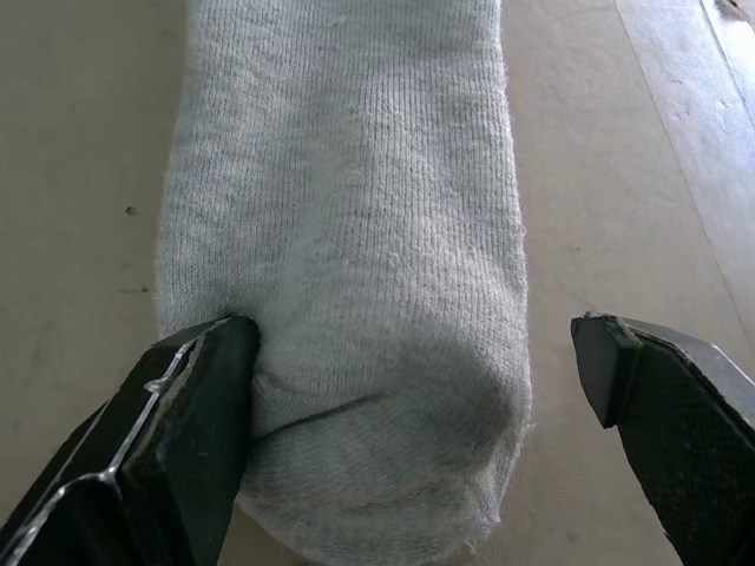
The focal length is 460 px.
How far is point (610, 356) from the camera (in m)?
0.08
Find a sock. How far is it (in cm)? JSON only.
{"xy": [342, 201], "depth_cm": 9.1}
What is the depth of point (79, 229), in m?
0.09
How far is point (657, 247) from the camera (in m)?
0.12
